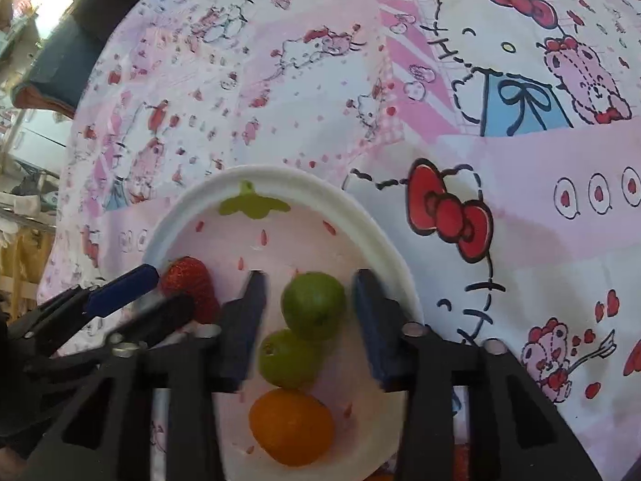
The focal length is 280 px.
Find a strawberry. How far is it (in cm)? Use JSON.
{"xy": [188, 274], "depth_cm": 15.7}
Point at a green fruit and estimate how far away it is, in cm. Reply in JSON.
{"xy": [314, 299], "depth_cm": 11.6}
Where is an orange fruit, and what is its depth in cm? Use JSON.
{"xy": [291, 424], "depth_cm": 9.4}
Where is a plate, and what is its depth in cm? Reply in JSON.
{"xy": [279, 221], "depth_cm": 15.7}
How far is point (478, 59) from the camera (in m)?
0.114
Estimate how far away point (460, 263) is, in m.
0.104
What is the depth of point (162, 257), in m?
0.179
